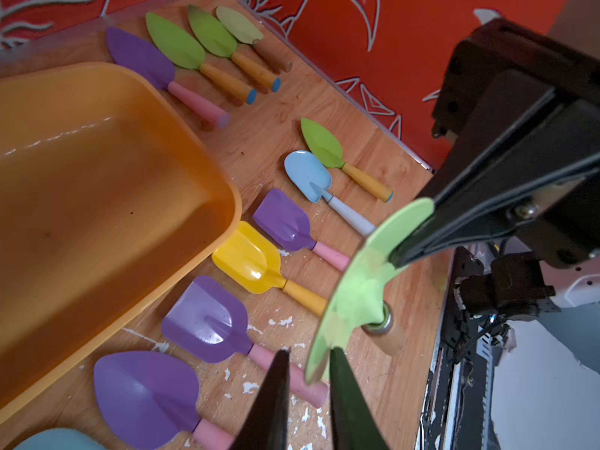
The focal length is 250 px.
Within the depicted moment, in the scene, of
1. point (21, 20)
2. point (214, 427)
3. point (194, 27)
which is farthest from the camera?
point (194, 27)

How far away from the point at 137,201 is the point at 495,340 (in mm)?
632

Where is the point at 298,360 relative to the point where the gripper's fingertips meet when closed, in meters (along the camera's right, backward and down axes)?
(-0.004, -0.238, 0.118)

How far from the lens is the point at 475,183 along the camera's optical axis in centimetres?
9.7

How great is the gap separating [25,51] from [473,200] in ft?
1.83

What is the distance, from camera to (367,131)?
0.55m

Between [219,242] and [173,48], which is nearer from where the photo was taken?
[219,242]

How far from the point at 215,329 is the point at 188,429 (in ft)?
0.29

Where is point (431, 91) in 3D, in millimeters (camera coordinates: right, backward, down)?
(294, -547, -280)

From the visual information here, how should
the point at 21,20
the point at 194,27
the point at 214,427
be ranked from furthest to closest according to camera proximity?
the point at 194,27
the point at 21,20
the point at 214,427

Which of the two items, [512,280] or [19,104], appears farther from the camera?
[512,280]

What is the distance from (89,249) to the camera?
28.8 cm

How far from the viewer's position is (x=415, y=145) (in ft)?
2.13

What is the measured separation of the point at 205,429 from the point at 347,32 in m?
0.69

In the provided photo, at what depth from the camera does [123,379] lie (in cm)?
25.6

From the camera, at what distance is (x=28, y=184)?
28.6 centimetres

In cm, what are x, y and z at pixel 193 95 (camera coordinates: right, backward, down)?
(-16.4, -39.0, -18.9)

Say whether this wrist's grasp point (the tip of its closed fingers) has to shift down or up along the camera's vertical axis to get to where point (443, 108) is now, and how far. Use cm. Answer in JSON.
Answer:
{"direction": "up", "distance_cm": 11.3}

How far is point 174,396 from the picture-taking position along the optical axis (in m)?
0.27

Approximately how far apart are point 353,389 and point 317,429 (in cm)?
30.6

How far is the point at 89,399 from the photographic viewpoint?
25.0 centimetres

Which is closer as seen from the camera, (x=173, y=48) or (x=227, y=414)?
(x=227, y=414)

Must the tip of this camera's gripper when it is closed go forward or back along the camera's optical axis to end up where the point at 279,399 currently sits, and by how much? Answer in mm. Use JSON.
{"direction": "back", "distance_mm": 25}

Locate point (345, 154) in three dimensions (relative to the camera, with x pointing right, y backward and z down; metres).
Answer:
(0.093, -0.500, -0.133)

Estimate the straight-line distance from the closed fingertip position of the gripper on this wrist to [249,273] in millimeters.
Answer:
244

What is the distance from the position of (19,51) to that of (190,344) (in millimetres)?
439

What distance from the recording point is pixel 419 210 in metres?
0.10
